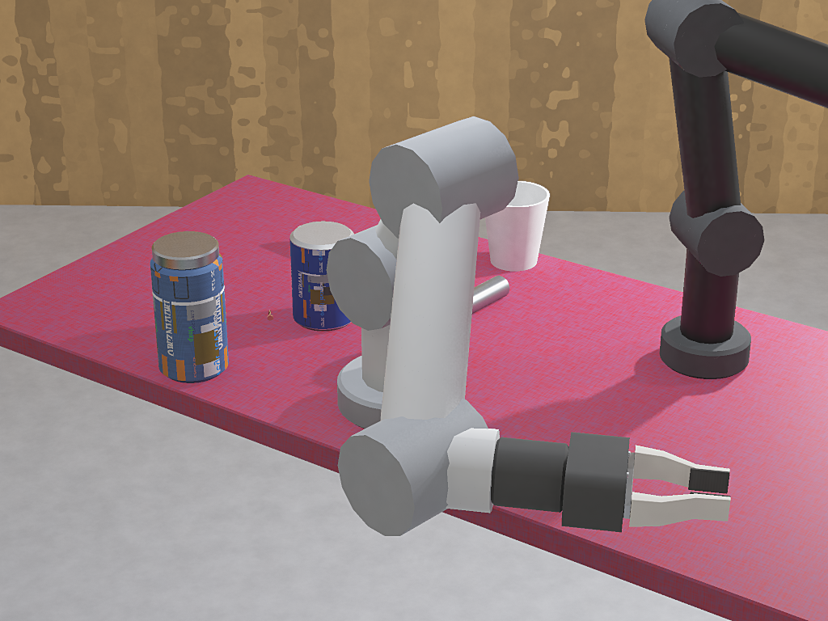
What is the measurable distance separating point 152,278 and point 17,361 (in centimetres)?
195.3

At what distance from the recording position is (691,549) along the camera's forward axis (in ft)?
4.835

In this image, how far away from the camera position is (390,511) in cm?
141.0

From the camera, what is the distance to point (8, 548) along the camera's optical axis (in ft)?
9.618

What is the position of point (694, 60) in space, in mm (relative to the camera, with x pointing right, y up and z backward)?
(278, 247, -1583)

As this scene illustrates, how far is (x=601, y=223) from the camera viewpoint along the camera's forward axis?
4232 mm

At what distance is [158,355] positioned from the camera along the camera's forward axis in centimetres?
175.1

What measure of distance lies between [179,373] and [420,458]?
0.439m

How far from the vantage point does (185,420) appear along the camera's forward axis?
333.7cm

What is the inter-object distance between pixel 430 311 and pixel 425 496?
6.84 inches

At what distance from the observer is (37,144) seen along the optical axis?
4263mm

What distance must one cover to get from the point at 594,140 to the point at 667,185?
23.6 cm

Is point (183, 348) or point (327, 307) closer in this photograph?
point (183, 348)

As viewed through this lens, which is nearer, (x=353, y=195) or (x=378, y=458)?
(x=378, y=458)

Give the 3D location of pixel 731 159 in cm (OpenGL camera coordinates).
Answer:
(32.9, 15.6, -166.2)

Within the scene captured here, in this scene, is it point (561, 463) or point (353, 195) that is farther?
point (353, 195)

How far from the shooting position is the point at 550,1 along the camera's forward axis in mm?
4045

